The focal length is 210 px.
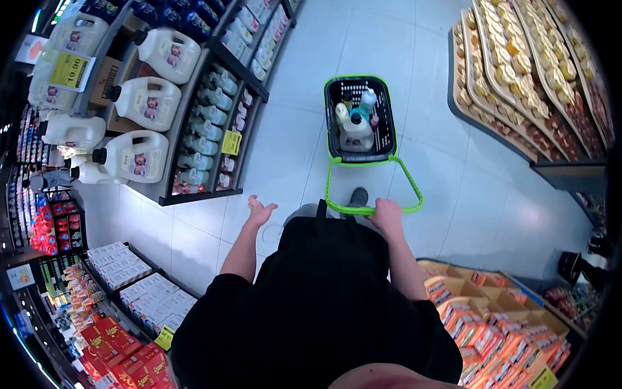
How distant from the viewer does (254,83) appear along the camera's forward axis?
1271 millimetres

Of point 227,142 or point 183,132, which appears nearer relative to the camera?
point 183,132

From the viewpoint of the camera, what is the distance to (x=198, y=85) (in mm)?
781

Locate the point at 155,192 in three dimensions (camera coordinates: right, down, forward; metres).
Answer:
(-0.737, -0.010, 0.789)

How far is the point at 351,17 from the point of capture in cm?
134.9

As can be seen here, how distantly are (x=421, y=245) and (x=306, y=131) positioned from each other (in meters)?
1.316

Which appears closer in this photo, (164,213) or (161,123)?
(161,123)

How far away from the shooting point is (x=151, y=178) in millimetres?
690

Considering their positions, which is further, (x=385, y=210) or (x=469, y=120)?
(x=469, y=120)

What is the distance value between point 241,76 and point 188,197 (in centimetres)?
80.7

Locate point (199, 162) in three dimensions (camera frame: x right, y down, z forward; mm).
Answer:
(-605, -173, 1005)

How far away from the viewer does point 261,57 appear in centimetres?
120.0

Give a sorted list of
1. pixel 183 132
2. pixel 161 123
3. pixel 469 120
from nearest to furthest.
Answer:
1. pixel 161 123
2. pixel 183 132
3. pixel 469 120

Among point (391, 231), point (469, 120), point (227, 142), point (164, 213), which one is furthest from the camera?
point (164, 213)

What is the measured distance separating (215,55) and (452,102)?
1744 mm

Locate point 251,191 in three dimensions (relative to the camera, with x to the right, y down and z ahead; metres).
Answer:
(-0.467, -0.023, 1.609)

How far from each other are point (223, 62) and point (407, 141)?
1.379 m

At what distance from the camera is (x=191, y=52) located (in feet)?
2.081

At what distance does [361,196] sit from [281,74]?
1197 millimetres

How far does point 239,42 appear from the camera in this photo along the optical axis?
93.7cm

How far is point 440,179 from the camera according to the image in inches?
55.80

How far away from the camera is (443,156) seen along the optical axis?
4.624 feet

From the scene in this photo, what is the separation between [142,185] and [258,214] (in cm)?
71.7
